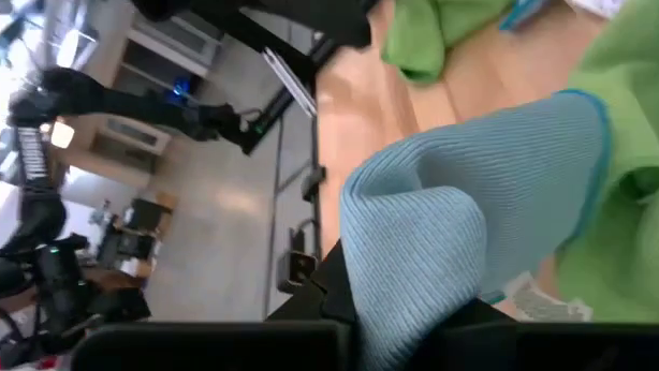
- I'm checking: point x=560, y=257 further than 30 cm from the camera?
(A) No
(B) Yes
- A
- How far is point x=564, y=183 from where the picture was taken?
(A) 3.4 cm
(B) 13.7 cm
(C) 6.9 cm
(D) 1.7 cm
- B
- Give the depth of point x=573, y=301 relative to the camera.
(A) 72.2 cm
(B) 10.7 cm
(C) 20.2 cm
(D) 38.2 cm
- C
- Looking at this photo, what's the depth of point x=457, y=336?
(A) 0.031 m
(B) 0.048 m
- B
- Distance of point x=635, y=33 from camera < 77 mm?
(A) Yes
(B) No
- B
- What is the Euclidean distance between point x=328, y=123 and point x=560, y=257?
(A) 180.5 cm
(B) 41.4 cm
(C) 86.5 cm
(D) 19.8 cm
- B
